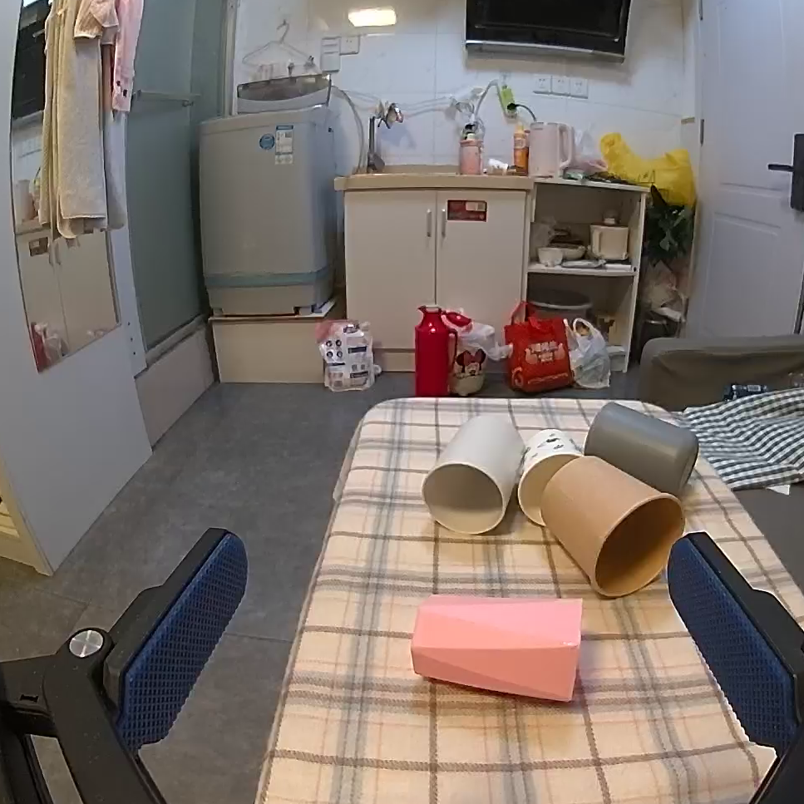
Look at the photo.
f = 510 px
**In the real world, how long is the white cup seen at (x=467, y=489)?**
4.6 inches

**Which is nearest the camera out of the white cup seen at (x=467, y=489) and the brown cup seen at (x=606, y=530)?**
the brown cup

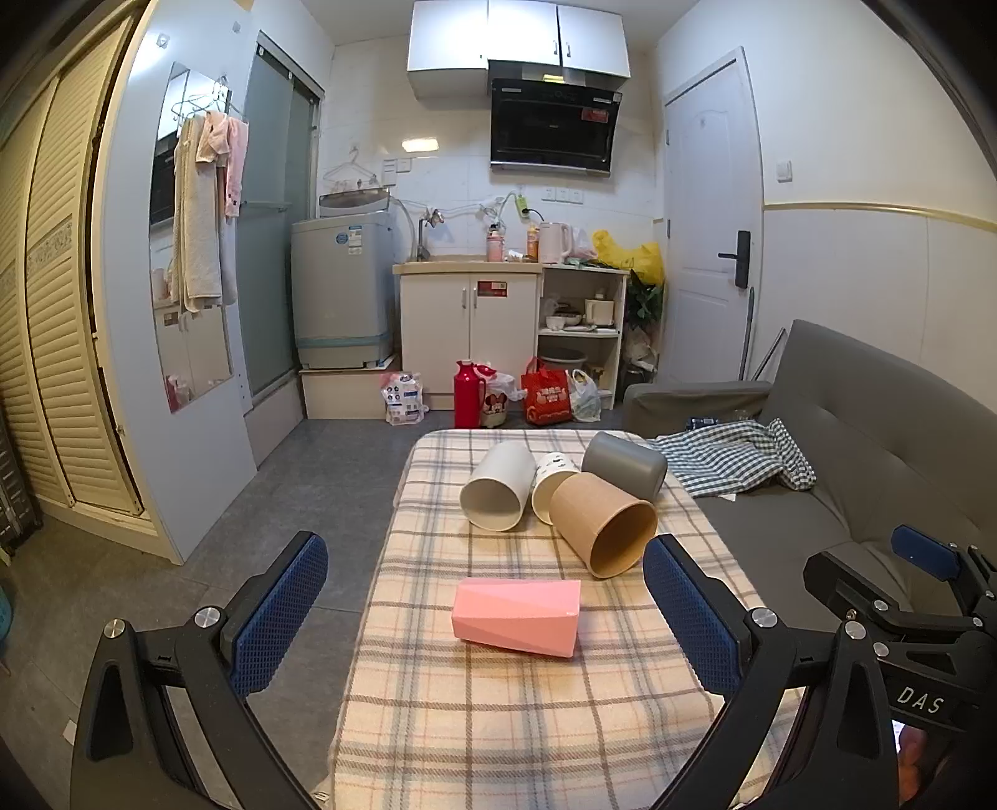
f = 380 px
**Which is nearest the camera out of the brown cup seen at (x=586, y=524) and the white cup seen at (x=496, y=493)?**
the brown cup

